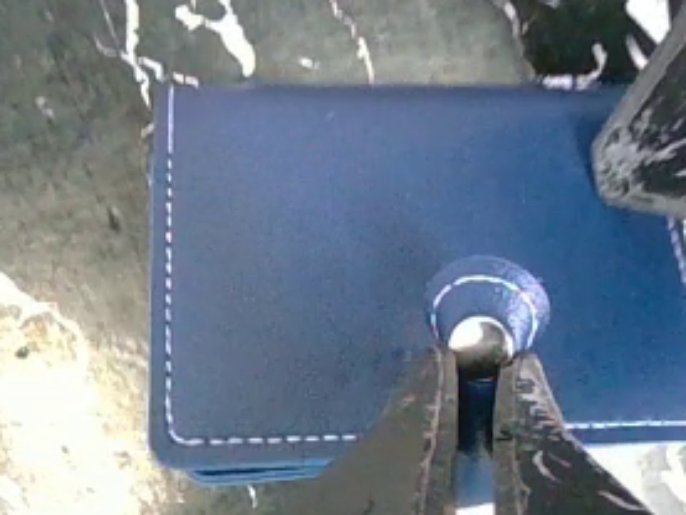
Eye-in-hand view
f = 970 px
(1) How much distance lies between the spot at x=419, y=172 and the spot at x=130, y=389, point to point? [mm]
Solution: 74 mm.
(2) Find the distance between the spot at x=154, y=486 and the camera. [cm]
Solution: 20.3 cm.
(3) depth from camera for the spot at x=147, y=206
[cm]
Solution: 20.1 cm.
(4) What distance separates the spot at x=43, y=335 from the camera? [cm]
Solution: 20.1 cm.
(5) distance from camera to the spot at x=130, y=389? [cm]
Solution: 20.2 cm.
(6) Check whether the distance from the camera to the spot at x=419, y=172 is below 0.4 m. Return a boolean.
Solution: True
